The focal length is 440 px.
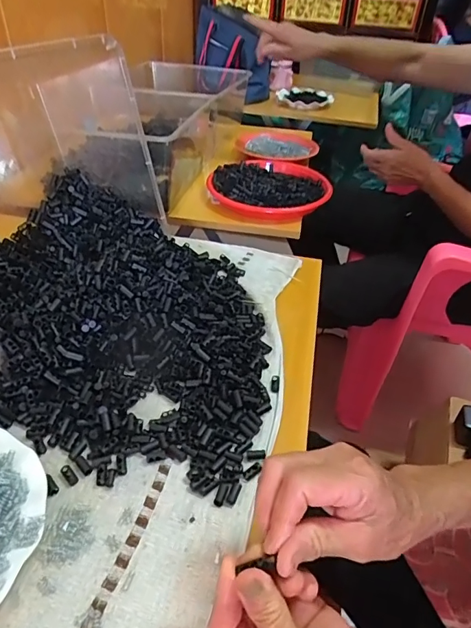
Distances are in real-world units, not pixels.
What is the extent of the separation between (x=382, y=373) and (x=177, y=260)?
58.8 centimetres

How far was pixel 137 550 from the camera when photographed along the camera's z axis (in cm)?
36.1

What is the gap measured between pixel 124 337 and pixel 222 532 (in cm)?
24.0

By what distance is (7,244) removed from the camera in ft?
1.901

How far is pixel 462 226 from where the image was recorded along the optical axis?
0.811 m

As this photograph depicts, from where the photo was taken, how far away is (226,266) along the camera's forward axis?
67.2 cm

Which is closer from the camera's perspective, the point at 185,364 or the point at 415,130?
the point at 185,364

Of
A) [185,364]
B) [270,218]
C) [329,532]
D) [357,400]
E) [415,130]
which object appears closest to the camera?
[329,532]

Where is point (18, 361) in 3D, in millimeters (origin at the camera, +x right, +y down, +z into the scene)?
(-223, 48, 455)

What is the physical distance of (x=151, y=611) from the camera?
0.329 metres

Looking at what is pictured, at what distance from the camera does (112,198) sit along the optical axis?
623 mm

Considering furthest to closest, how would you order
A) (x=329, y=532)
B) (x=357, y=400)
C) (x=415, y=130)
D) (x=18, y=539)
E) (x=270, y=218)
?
(x=415, y=130) > (x=357, y=400) > (x=270, y=218) > (x=18, y=539) > (x=329, y=532)

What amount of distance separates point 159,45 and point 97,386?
5.474 ft

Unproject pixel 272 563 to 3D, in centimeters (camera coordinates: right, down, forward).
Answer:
(2.3, 15.6, 27.7)

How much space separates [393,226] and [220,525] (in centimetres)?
83.5

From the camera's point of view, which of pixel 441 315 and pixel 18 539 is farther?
pixel 441 315

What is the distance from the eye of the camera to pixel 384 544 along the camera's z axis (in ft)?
0.935

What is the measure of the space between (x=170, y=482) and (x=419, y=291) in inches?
23.83

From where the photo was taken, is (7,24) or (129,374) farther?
(7,24)

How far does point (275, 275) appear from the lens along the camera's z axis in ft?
2.183

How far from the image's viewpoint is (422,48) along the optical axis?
902 millimetres

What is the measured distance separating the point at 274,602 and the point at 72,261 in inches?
19.02

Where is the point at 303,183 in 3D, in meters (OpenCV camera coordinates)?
(0.137, -0.265, 0.897)
